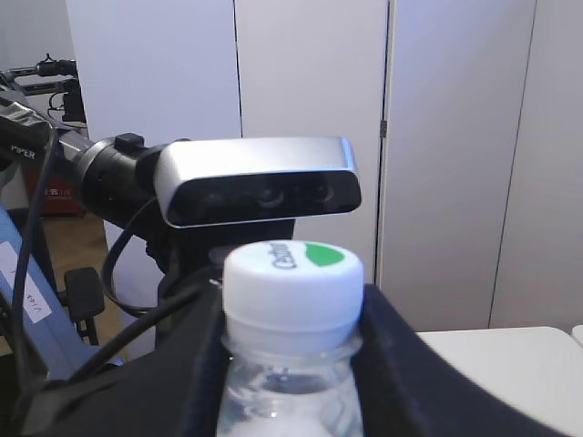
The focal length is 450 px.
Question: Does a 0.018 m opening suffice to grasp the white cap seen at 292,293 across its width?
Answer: Nope

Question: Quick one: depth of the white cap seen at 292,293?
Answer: Estimated at 8.9 cm.

